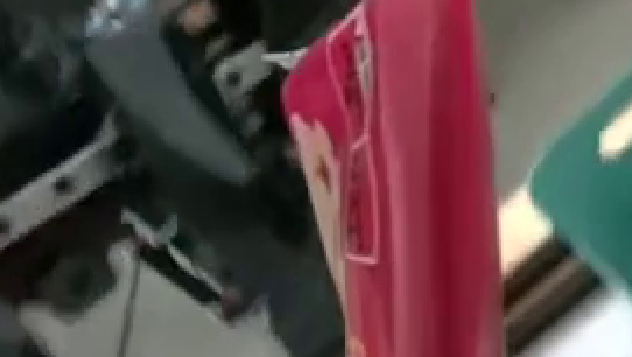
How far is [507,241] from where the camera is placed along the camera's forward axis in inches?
26.82

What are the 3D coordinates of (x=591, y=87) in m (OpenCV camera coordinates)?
(0.838, -0.270, 2.329)

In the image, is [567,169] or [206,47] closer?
[206,47]

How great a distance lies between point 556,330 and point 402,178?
21.58 inches

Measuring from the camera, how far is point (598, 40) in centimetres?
247.1

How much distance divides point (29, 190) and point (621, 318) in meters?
0.456

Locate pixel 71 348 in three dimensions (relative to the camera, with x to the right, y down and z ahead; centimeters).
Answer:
(-142.7, 99.7, 434.3)

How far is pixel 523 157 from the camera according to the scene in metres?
2.343

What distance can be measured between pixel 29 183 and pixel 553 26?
108.99 inches

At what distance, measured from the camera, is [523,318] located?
58.9 cm

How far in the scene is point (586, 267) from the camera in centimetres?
57.7

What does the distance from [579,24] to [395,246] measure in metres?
2.764

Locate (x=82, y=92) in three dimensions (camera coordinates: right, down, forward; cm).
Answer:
(-6.2, -2.2, 20.7)

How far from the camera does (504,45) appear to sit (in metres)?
2.941

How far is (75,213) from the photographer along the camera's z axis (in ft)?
0.683

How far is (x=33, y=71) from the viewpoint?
0.210 meters

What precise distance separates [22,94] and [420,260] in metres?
0.170

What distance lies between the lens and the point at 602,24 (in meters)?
2.525

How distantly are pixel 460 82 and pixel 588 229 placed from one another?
0.481m
